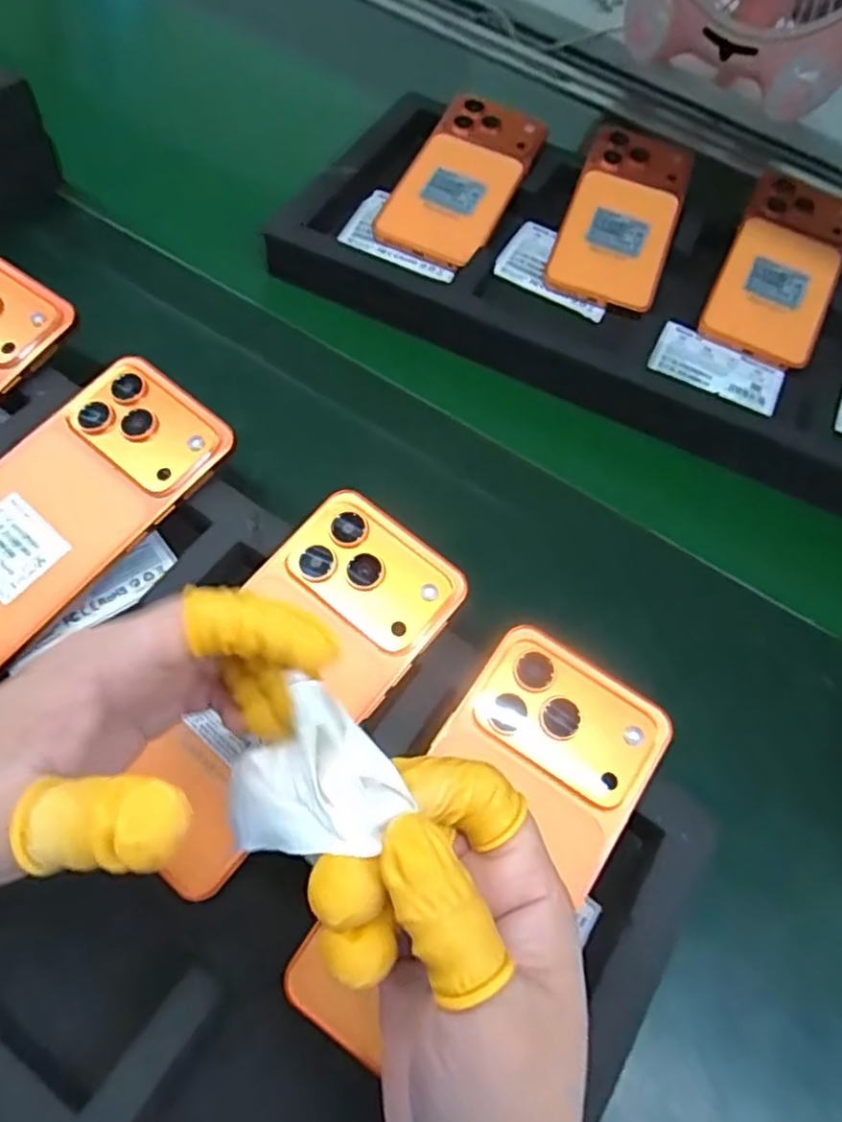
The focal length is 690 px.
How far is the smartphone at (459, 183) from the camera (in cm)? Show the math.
Edge pixels: (502, 106), (415, 255)
Actual span across the view ≈ 12.4 cm
Apparent span = √((502 - 415)² + (255 - 106)²) = 173 px
Depth = focal length · actual span / apparent span = 690 · 12.4 / 173 = 49.5 cm
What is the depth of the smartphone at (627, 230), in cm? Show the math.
Edge pixels: (648, 136), (593, 302)
Actual span across the view ≈ 12.5 cm
Apparent span = √((648 - 593)² + (302 - 136)²) = 175 px
Depth = focal length · actual span / apparent span = 690 · 12.5 / 175 = 49.3 cm
